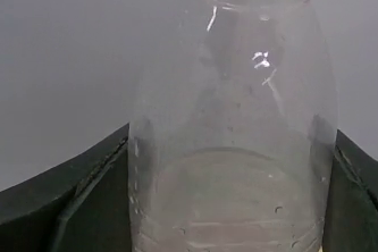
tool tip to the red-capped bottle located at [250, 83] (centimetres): 5.9
